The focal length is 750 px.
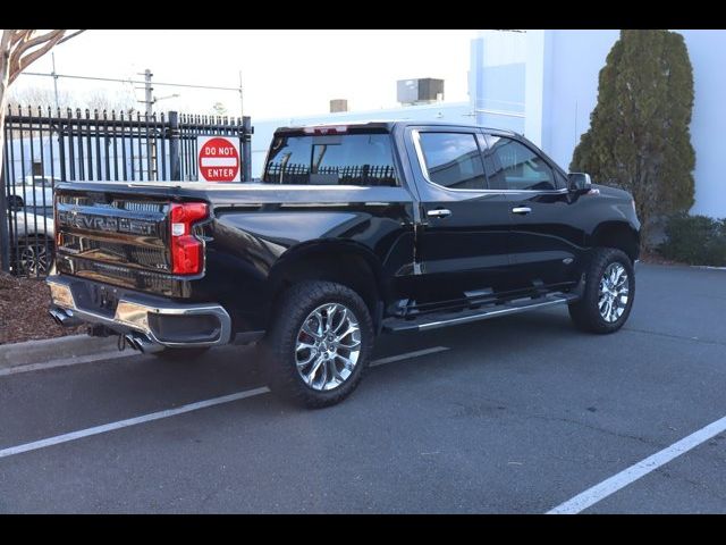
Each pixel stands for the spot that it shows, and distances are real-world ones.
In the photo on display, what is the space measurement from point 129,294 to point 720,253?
36.6 ft

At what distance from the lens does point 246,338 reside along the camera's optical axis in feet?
16.0

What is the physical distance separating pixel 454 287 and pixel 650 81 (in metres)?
9.22

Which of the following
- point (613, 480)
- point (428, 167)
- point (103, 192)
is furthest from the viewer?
point (428, 167)

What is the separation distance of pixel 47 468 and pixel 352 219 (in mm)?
2532

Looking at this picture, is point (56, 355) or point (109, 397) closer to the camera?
point (109, 397)

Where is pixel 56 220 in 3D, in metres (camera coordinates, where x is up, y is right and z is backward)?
(0.39, -2.33, -5.68)

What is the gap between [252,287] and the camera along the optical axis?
4.82 metres

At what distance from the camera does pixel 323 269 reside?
5.46 metres

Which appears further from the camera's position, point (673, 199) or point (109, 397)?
point (673, 199)

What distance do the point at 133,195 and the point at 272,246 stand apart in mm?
953

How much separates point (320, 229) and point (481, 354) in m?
2.45

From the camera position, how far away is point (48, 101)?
27.6 meters

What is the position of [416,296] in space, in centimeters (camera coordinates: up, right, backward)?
(-19, 43, -593)

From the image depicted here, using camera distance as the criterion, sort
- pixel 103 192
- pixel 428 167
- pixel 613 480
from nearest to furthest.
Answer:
pixel 613 480, pixel 103 192, pixel 428 167

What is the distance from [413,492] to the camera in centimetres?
395

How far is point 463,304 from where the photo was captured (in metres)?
6.29

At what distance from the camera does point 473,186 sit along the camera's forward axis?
638 cm

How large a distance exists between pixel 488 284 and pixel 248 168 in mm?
6129

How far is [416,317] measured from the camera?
5.99m

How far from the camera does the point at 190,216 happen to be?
4516mm

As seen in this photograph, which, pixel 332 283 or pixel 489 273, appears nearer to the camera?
pixel 332 283

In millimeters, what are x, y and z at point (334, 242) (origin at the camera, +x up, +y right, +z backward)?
(211, -203, -5258)
